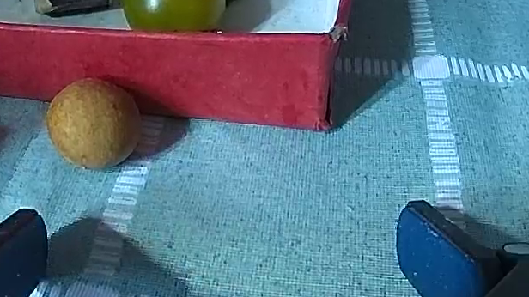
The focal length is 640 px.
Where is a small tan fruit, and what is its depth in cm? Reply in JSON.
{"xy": [93, 118], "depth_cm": 17.2}
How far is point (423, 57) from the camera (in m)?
0.220
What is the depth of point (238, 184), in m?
0.177
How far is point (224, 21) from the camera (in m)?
0.238
